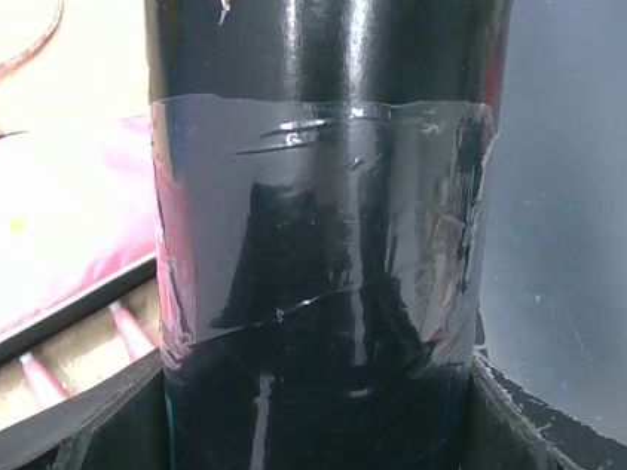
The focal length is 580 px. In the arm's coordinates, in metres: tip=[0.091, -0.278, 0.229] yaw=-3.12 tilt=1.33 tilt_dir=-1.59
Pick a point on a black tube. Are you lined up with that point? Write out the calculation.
Black tube: pixel (324, 88)
Where the gripper would land if lowered straight down: (320, 360)
Error right in the image ≈ -0.009 m
Error up in the image ≈ 0.011 m
Image right, in the arm's axes = (cos(yaw), sin(yaw)) = (cos(-3.12), sin(-3.12)) = (-1.000, -0.022)
Image up, in the arm's axes = (-sin(yaw), cos(yaw)) = (0.022, -1.000)
Move = error right * image right + error up * image up = -0.009 * (-1.000, -0.022) + 0.011 * (0.022, -1.000) = (0.009, -0.011) m
New position = tip + move = (0.091, -0.278) + (0.009, -0.011) = (0.100, -0.289) m
Distance to move = sqrt(0.009^2 + (-0.011)^2) = 0.014 m
Lined up (within 0.02 m)? 0.014 < 0.02, so yes
